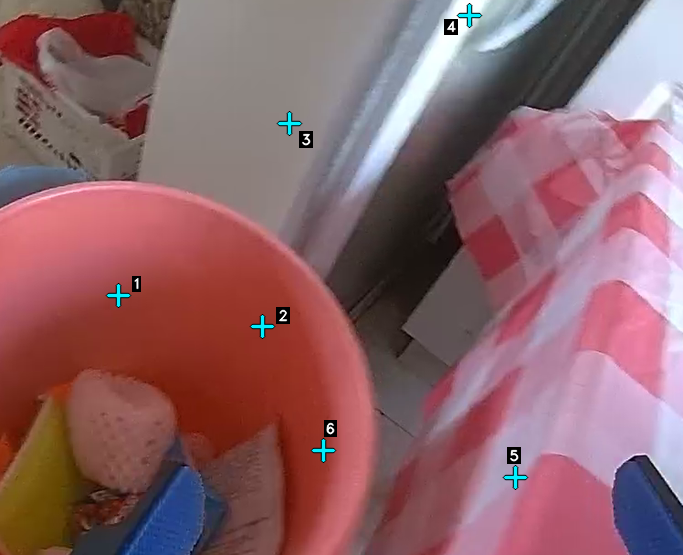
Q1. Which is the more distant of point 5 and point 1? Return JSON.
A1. {"answer": "point 1"}

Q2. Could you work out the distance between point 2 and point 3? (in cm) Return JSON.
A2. {"answer_cm": 14.9}

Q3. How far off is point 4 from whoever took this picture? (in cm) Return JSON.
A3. {"answer_cm": 29.0}

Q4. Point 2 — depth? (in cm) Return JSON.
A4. {"answer_cm": 29.7}

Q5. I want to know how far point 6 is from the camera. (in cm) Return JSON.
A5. {"answer_cm": 25.7}

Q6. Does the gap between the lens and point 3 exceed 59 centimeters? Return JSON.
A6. {"answer": false}

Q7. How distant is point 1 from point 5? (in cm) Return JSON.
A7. {"answer_cm": 23.7}

